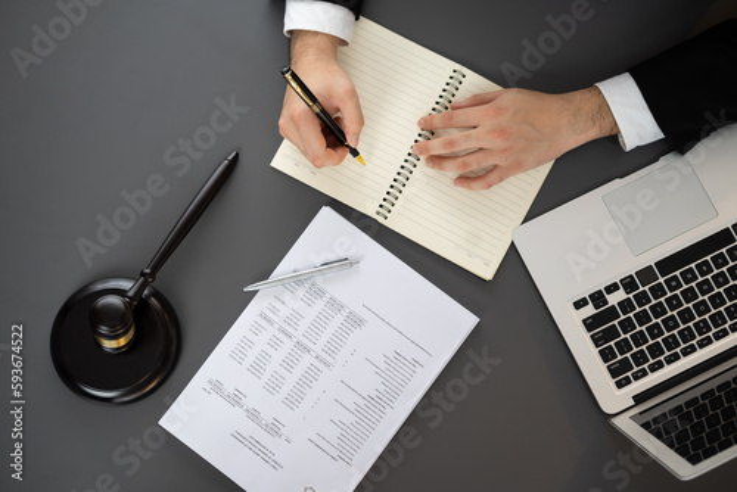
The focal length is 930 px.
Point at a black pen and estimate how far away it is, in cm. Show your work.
Pixel: (319, 109)
Edges: (283, 68), (364, 164)
Size in pixels = √((364 - 283)² + (164 - 68)²) = 126 px
True size ≈ 12.3 cm
Depth = focal length × true size / size in pixels = 930 × 12.3 / 126 = 90.8 cm
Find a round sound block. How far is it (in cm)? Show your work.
Pixel: (118, 366)
Edges: (52, 354), (179, 338)
Size in pixels = √((179 - 52)² + (354 - 338)²) = 128 px
True size ≈ 13.8 cm
Depth = focal length × true size / size in pixels = 930 × 13.8 / 128 = 100.3 cm
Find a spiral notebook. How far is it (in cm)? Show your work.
Pixel: (407, 174)
Edges: (345, 47), (493, 274)
Size in pixels = √((493 - 345)² + (274 - 47)²) = 271 px
True size ≈ 29.9 cm
Depth = focal length × true size / size in pixels = 930 × 29.9 / 271 = 102.6 cm
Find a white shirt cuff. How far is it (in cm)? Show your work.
Pixel: (630, 112)
Edges: (612, 77), (646, 143)
Size in pixels = √((646 - 612)² + (143 - 77)²) = 74 px
True size ≈ 8.1 cm
Depth = focal length × true size / size in pixels = 930 × 8.1 / 74 = 101.8 cm
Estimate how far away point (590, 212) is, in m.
1.018
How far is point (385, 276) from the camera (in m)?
1.019
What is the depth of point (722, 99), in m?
0.988
